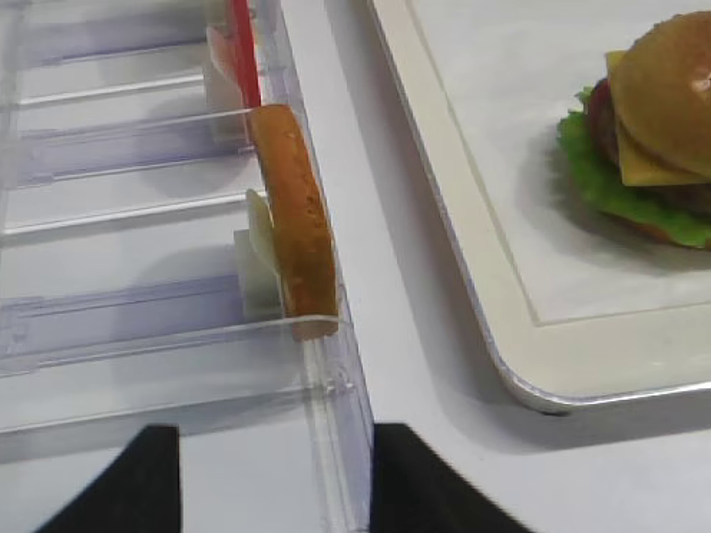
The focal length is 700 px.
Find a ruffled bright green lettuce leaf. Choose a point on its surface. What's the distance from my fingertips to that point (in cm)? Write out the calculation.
Where the fingertips would meet: pixel (277, 473), depth ≈ 12.1 cm
Ruffled bright green lettuce leaf: pixel (595, 178), depth ≈ 36.7 cm
Forward = object depth − fingertip depth = 36.7 − 12.1 = 24.6 cm
Right of the fingertips ≈ 16.7 cm
Down from the fingertips ≈ -9.7 cm
Total distance = √(forward² + right² + down²) = √(24.6² + 16.7² + (-9.7)²) = 31.3 cm
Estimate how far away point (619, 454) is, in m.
0.317
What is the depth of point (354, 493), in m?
0.315
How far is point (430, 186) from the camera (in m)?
0.398
